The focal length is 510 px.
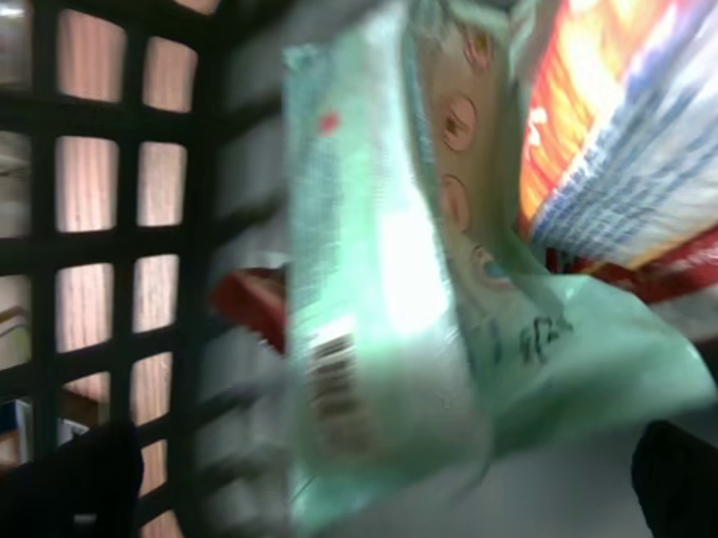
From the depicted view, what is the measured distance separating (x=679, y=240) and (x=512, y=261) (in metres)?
0.029

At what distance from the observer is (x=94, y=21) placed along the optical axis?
125 mm

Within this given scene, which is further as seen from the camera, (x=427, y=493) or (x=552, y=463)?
(x=427, y=493)

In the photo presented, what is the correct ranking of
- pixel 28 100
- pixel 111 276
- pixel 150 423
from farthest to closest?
pixel 150 423
pixel 111 276
pixel 28 100

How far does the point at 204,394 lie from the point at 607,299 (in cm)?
15.0

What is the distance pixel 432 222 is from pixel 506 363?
0.027 metres

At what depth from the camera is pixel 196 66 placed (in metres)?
0.150

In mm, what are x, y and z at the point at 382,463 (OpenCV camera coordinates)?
(4, 35, 91)

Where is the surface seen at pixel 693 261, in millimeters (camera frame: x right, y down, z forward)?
(59, -1, 86)

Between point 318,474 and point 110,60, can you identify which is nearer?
point 318,474

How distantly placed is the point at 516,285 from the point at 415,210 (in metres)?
0.023

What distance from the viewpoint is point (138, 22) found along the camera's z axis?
0.434 ft

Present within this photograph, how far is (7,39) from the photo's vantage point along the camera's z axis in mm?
113

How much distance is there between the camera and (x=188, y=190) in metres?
0.162

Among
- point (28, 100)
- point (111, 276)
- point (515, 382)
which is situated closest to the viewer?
point (515, 382)

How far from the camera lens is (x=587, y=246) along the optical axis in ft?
0.302

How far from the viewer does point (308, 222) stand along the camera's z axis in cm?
10.9

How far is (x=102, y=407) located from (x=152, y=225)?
59 millimetres

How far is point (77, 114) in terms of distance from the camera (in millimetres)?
130

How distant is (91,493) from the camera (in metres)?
0.084

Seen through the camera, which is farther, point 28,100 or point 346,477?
point 28,100

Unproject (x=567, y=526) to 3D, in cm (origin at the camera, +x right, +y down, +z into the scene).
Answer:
(5.9, 7.3, 13.9)

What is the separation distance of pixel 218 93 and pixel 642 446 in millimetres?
146
